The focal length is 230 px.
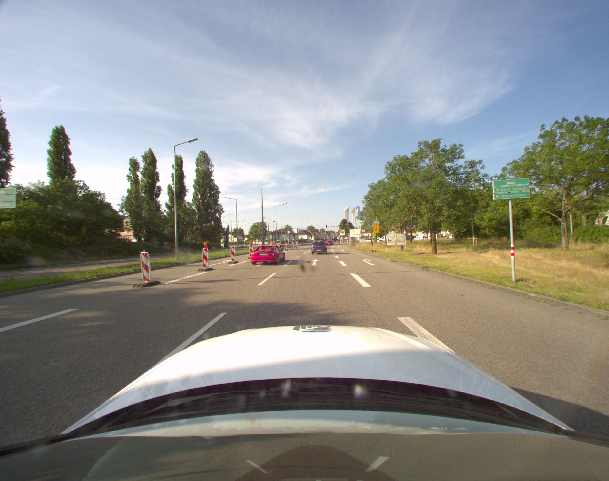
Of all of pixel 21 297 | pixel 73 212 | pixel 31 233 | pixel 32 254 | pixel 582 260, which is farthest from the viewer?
pixel 73 212

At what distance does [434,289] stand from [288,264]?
919cm

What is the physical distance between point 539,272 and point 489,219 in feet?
127

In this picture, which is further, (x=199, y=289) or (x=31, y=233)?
(x=31, y=233)

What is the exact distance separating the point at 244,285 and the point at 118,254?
3292 centimetres

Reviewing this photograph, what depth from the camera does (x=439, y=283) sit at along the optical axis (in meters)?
7.74

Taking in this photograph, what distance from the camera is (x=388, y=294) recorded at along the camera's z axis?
6.35 metres

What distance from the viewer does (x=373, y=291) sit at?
262 inches

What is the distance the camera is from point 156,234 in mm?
41767

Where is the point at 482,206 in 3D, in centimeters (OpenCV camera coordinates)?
(1209, -224, 1582)

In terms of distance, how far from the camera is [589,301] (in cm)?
502

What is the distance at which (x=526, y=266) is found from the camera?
10.3 meters

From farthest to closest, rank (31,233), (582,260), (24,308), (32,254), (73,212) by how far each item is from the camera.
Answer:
(73,212) → (31,233) → (32,254) → (582,260) → (24,308)

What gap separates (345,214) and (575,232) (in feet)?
144

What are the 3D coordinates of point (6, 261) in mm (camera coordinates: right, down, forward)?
(-29659, 2140, 22331)

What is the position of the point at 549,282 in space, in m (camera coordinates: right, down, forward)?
(7.12, 1.27, 6.73)

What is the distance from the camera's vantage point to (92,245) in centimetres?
2985

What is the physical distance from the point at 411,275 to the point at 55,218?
41.5 meters

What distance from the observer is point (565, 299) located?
5.18 metres

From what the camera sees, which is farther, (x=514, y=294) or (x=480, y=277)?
(x=480, y=277)

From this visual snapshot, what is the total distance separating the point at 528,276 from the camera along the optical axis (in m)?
8.08

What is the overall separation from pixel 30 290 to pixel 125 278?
9.35 feet

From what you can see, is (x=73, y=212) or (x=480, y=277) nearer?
(x=480, y=277)
